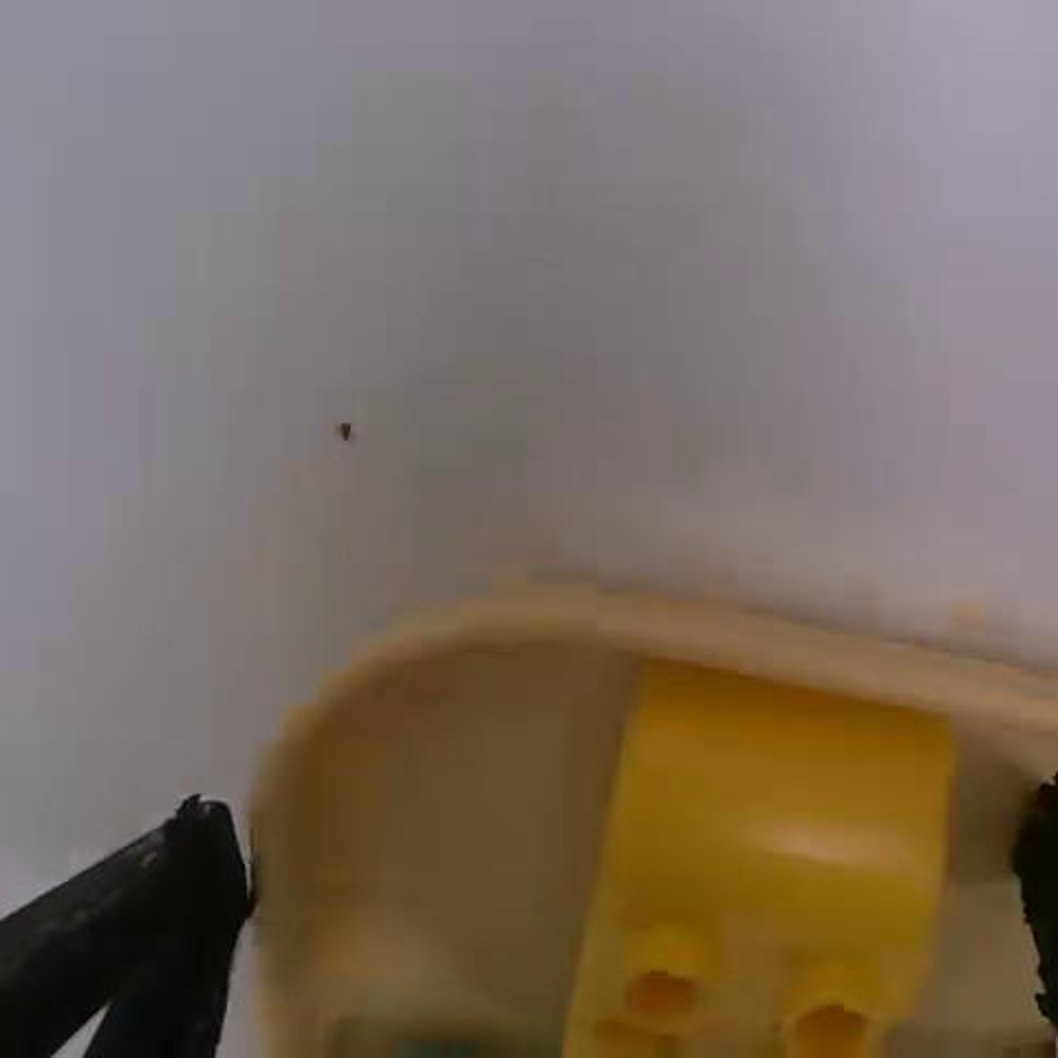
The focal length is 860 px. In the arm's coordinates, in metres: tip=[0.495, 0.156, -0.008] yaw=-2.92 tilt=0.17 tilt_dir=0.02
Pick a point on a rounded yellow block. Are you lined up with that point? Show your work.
Rounded yellow block: at (774, 818)
Spot straight below the gripper: (620, 849)
Error right in the picture ≈ 0.016 m
Error up in the picture ≈ 0.015 m
Picture right, in the arm's axes = (cos(yaw), sin(yaw)) = (cos(-2.92), sin(-2.92)) = (-0.976, -0.220)
Picture up, in the arm's axes = (-sin(yaw), cos(yaw)) = (0.220, -0.976)
Move = error right × picture right + error up × picture up = 0.016 × (-0.976, -0.220) + 0.015 × (0.220, -0.976) = (-0.012, -0.018) m
Goal = tip + move = (0.495, 0.156) + (-0.012, -0.018) = (0.483, 0.138) m
Distance to move = √((-0.012)² + (-0.018)²) = 0.022 m
Lined up (within 0.02 m)? 0.022 ≥ 0.02, so no
